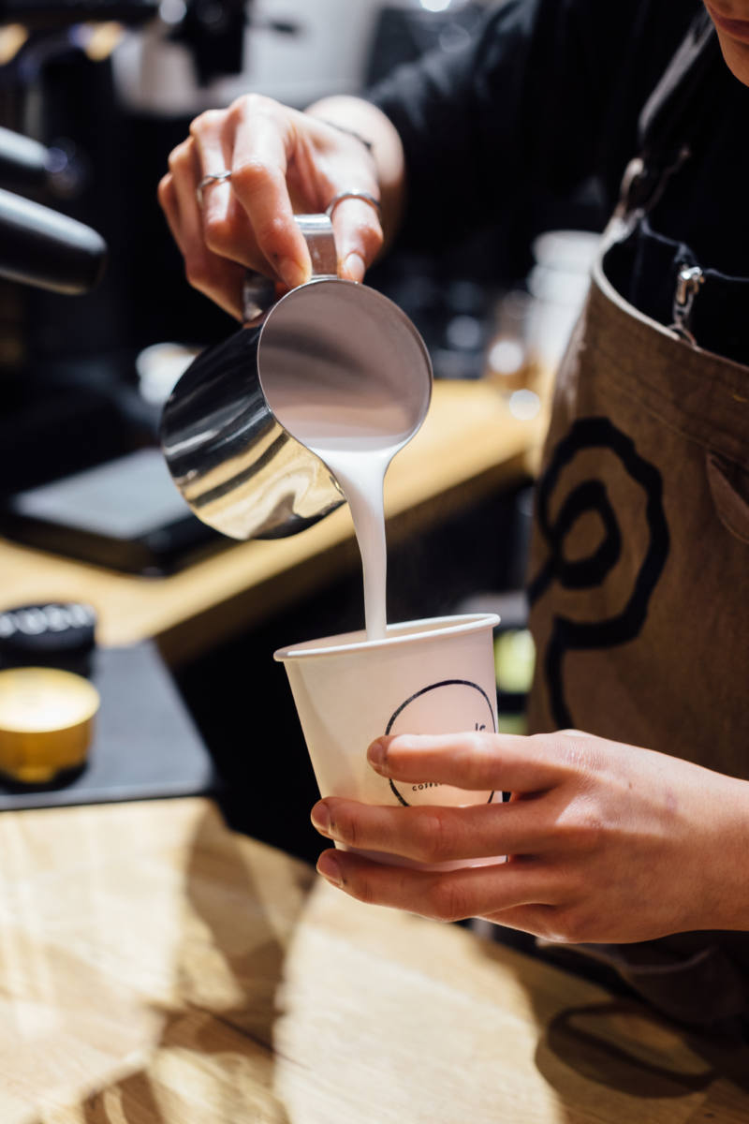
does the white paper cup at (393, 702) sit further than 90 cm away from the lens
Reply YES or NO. NO
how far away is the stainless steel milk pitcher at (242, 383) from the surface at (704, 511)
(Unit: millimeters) 210
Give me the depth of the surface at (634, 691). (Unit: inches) 30.7
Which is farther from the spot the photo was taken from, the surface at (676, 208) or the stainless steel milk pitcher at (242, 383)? surface at (676, 208)
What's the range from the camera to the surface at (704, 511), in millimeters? 725
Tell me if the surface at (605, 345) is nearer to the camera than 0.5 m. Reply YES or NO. NO
